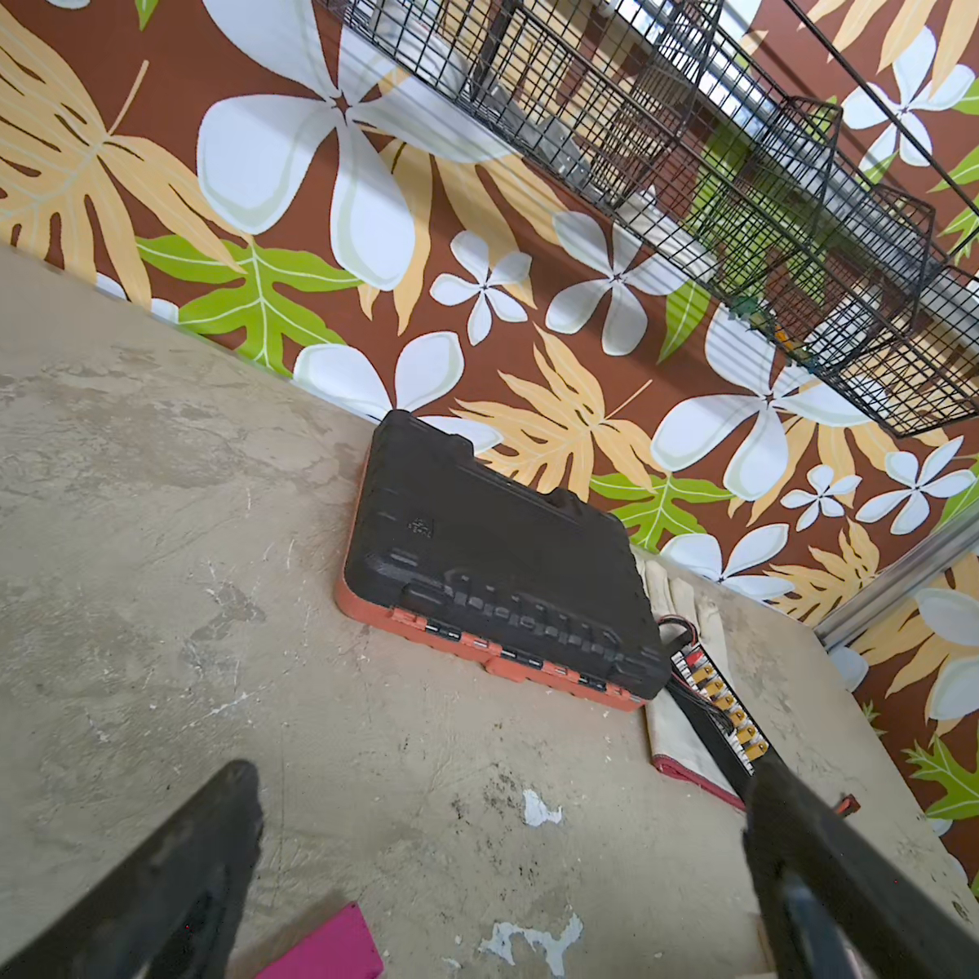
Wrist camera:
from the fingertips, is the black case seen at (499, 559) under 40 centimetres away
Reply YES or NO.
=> YES
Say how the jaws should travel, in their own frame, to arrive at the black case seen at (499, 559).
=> right: 0.1 centimetres, down: 14.3 centimetres, forward: 28.1 centimetres
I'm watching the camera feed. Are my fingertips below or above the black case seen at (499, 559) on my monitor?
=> below
